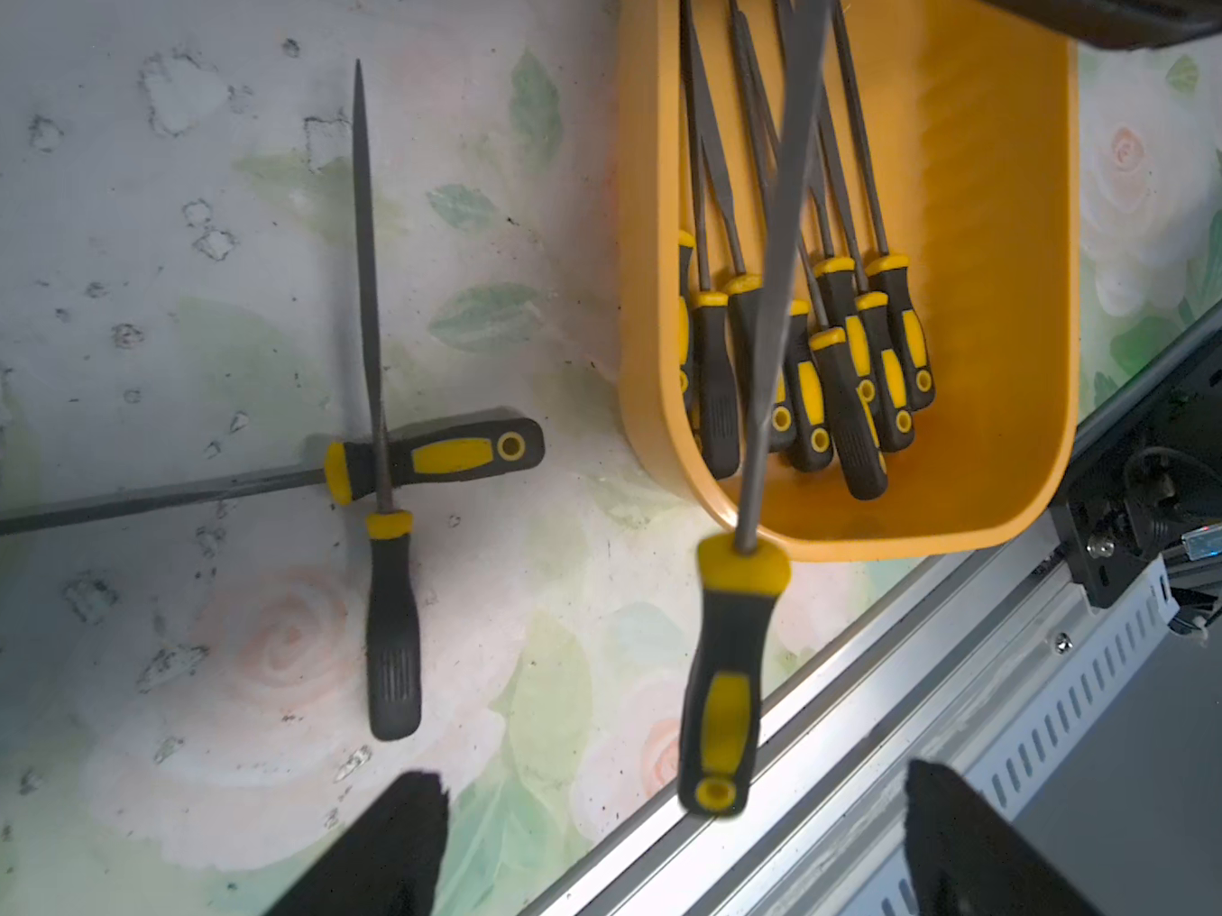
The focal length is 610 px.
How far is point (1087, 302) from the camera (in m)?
0.320
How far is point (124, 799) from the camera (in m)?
0.155
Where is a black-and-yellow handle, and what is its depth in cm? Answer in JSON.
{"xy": [394, 622], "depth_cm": 16.6}
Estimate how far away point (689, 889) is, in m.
0.224
